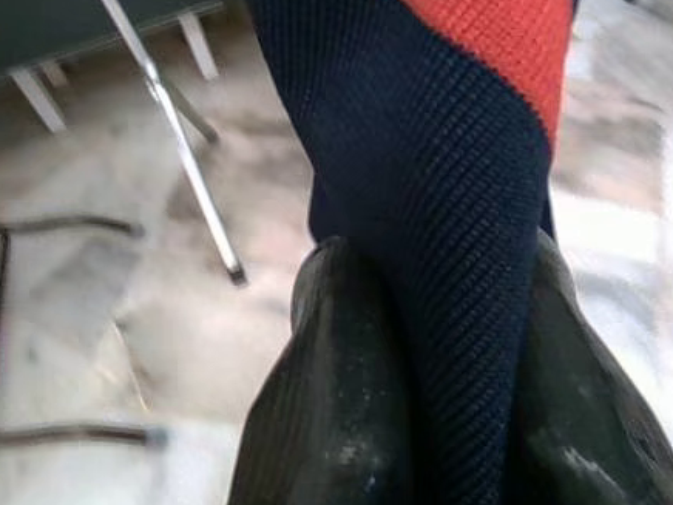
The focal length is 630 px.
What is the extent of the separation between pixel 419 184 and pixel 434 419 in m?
0.02

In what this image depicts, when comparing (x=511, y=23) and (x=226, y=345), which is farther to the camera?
(x=226, y=345)

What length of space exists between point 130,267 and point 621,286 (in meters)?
0.83

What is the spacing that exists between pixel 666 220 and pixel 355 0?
1.01m

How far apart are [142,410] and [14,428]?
0.20m

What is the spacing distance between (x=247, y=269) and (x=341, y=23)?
1035 millimetres

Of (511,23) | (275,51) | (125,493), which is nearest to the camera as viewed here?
(511,23)

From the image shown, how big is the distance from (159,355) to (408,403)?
99.9cm

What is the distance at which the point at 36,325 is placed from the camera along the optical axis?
3.642 feet

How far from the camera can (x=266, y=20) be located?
7.7 centimetres

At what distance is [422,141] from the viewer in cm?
6.0

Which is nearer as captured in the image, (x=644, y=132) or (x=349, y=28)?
(x=349, y=28)

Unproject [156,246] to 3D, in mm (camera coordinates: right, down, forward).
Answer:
(-332, -13, 1185)

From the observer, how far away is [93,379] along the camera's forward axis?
1007 millimetres

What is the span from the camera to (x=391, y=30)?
0.207 ft

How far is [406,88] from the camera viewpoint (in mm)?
61

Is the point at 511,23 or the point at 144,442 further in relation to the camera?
the point at 144,442

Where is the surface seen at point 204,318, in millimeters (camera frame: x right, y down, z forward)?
(-212, 106, 1037)

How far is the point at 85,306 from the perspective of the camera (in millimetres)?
1118

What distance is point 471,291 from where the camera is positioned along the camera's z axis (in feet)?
0.19

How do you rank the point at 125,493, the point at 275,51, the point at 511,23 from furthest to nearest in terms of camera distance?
the point at 125,493 → the point at 275,51 → the point at 511,23

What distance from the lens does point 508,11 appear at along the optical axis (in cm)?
5.6

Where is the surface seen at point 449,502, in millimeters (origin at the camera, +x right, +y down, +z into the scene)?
(11, 23, 58)
